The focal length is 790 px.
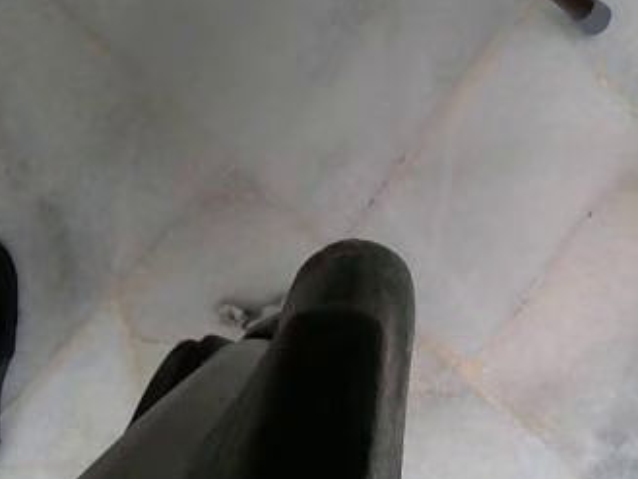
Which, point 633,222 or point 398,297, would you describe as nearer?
point 398,297

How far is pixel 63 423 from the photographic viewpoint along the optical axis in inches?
25.44

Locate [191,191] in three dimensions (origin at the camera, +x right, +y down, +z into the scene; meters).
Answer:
(-0.098, -0.038, 0.634)

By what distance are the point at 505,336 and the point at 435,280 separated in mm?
72

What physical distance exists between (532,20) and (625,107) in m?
0.10

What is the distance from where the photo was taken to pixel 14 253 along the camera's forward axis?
0.65m

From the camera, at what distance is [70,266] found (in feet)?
2.10

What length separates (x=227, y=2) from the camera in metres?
0.63

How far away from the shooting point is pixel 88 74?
63.7 cm

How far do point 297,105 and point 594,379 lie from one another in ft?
1.06

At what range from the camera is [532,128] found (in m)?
0.61

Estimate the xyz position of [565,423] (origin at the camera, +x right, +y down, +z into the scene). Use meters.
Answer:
(0.199, 0.150, 0.617)

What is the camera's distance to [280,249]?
0.63 meters

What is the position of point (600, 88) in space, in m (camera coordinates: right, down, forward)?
(0.226, -0.122, 0.608)

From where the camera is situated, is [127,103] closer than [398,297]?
No

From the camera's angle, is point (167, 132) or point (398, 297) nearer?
point (398, 297)

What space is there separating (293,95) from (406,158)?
10.1 centimetres

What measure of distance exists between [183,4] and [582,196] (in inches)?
13.79

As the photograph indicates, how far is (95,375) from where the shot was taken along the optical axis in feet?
2.11

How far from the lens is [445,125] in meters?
0.62

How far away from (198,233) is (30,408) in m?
0.19
